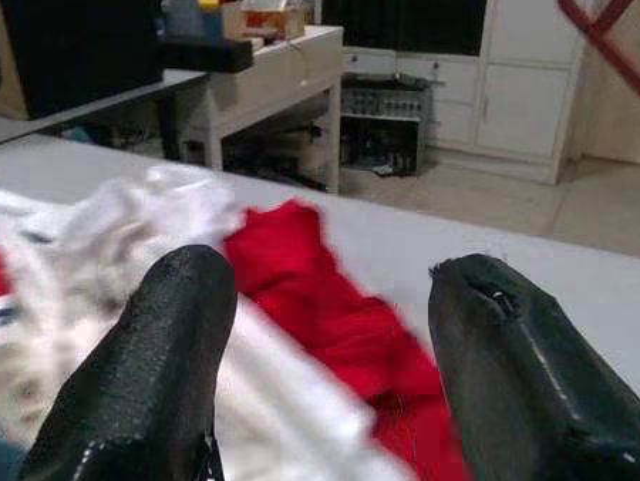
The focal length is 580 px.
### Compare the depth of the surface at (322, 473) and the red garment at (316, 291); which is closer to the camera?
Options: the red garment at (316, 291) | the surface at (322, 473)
the surface at (322, 473)

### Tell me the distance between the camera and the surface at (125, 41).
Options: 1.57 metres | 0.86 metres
0.86 metres

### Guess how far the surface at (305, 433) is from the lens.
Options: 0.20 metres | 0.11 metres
0.20 metres

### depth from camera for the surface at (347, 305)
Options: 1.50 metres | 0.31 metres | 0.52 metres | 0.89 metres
0.31 metres

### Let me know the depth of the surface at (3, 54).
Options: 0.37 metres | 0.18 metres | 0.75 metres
0.75 metres

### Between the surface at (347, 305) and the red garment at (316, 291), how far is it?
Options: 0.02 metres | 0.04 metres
0.04 metres

